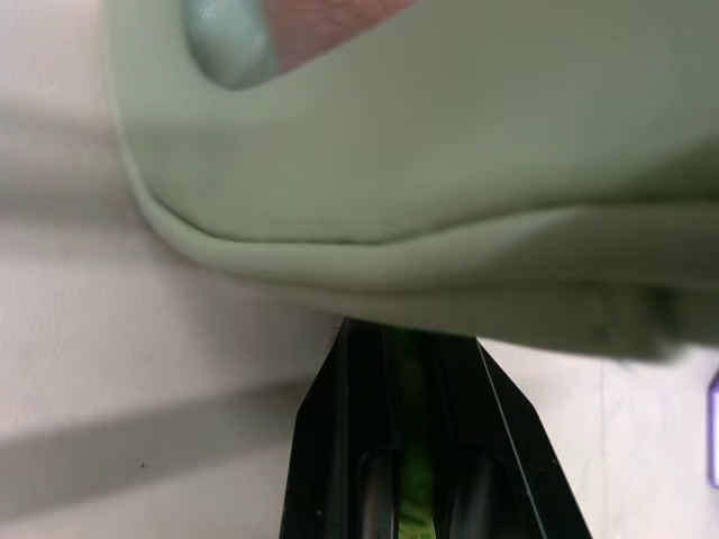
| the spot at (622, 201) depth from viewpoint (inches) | 2.2 |
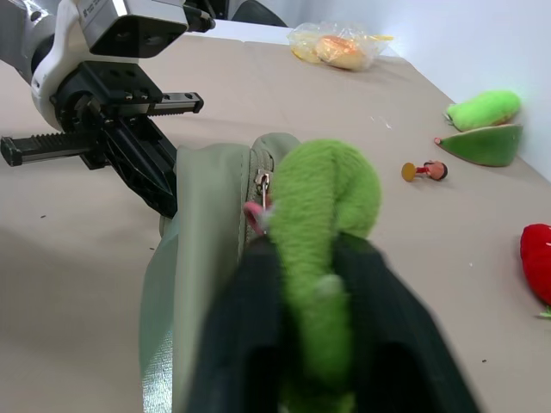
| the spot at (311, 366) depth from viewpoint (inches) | 2.7 |
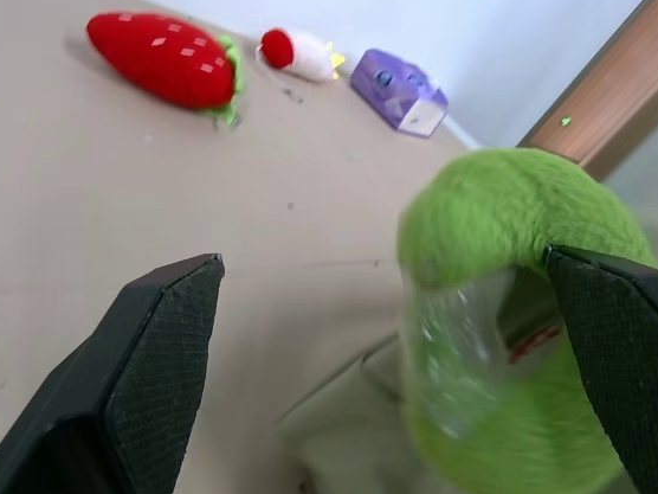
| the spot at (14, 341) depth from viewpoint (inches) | 6.6 |
